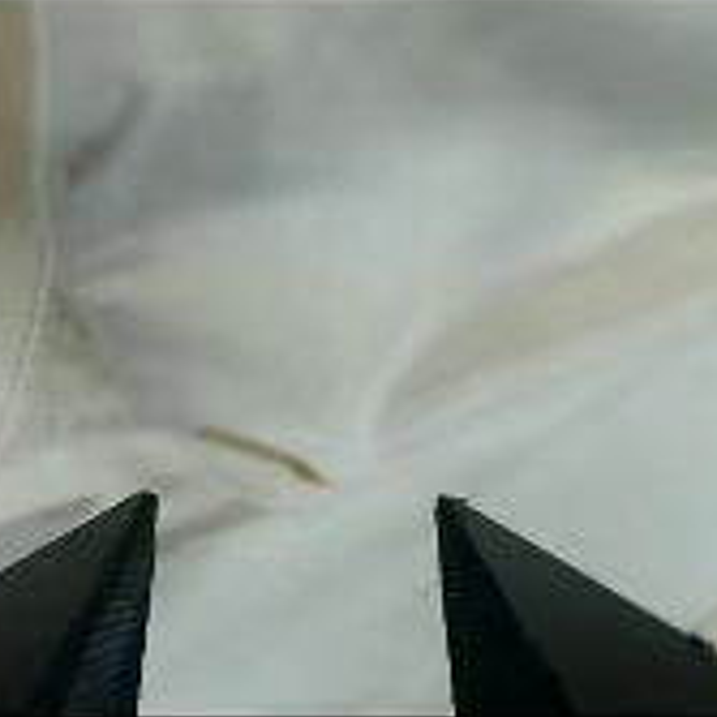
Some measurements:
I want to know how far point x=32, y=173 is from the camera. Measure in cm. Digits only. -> 14.8
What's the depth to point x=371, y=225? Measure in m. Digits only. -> 0.190
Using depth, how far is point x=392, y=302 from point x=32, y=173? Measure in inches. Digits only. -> 3.2
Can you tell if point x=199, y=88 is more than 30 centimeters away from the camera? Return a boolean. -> false
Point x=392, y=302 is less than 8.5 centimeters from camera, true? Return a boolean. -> false
